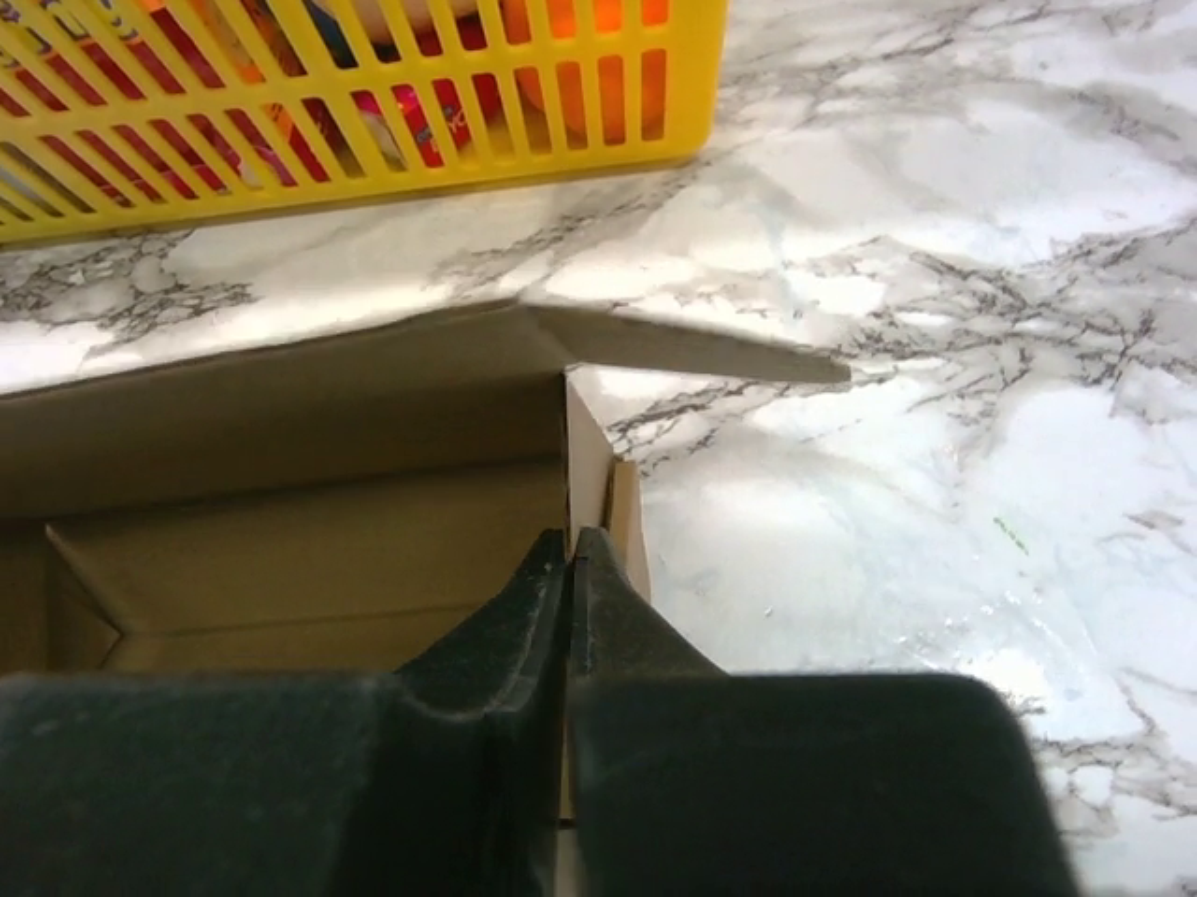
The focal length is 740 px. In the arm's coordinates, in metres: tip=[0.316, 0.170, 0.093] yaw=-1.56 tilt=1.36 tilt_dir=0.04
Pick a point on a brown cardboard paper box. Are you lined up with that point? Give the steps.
Brown cardboard paper box: pixel (313, 503)
Where the gripper would land if lowered straight down: (627, 641)
Error right in the picture ≈ -0.090 m
Error up in the picture ≈ 0.038 m
Picture right, in the arm's axes = (cos(yaw), sin(yaw)) = (cos(-1.56), sin(-1.56)) = (0.011, -1.000)
Picture up, in the arm's axes = (-sin(yaw), cos(yaw)) = (1.000, 0.011)
Move = error right · picture right + error up · picture up = -0.090 · (0.011, -1.000) + 0.038 · (1.000, 0.011) = (0.037, 0.090) m
New position = tip + move = (0.316, 0.170) + (0.037, 0.090) = (0.353, 0.260) m
Length of the move = √(0.037² + 0.090²) = 0.097 m
Lined up (within 0.02 m)? 0.097 ≥ 0.02, so no
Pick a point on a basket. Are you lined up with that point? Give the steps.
Basket: pixel (152, 111)
Where the gripper would land if lowered straight down: (627, 641)
Error right in the picture ≈ -0.151 m
Error up in the picture ≈ 0.173 m
Picture right, in the arm's axes = (cos(yaw), sin(yaw)) = (cos(-1.56), sin(-1.56)) = (0.011, -1.000)
Picture up, in the arm's axes = (-sin(yaw), cos(yaw)) = (1.000, 0.011)
Move = error right · picture right + error up · picture up = -0.151 · (0.011, -1.000) + 0.173 · (1.000, 0.011) = (0.171, 0.153) m
New position = tip + move = (0.316, 0.170) + (0.171, 0.153) = (0.487, 0.323) m
Length of the move = √(0.171² + 0.153²) = 0.229 m
Lined up (within 0.02 m)? 0.229 ≥ 0.02, so no
